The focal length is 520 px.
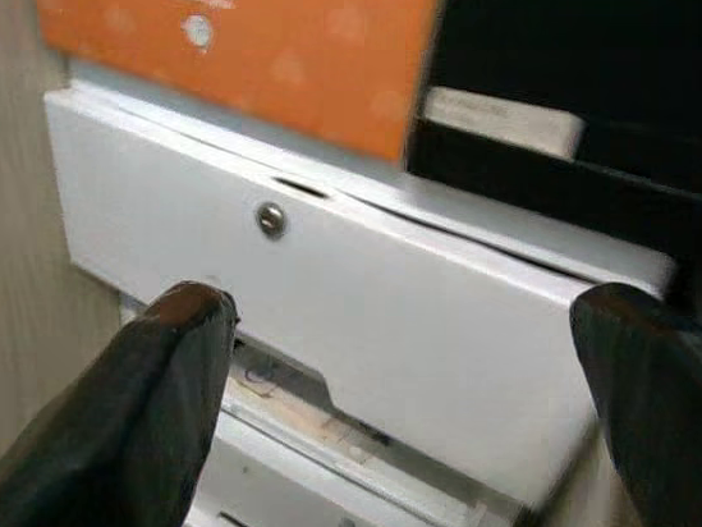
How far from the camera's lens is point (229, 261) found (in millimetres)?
345

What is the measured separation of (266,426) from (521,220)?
0.326 meters

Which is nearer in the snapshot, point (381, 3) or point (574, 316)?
point (574, 316)

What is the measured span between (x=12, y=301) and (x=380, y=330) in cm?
29.2

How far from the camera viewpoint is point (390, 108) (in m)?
0.261

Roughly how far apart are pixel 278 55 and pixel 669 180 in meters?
0.199

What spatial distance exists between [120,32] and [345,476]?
1.232 ft

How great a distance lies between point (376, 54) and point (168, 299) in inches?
7.96

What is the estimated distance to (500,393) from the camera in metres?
0.294

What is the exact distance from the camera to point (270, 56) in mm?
279

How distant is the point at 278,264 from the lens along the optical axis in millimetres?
325

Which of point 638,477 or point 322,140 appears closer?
point 638,477

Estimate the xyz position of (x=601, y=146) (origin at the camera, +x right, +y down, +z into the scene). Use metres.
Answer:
(0.110, -0.051, 0.223)

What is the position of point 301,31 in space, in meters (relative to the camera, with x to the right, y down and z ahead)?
(-0.025, -0.117, 0.264)

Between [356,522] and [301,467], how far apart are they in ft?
0.217

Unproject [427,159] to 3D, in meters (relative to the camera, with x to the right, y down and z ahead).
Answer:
(0.039, -0.053, 0.264)

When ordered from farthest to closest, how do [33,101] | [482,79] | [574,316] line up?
1. [33,101]
2. [482,79]
3. [574,316]

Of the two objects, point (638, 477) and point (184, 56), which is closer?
point (638, 477)

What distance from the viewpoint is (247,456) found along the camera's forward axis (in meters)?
0.474

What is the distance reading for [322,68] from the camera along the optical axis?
0.879ft

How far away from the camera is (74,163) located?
0.375 meters

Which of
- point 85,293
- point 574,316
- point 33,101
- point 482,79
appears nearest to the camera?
point 574,316

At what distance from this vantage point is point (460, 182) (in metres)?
0.261
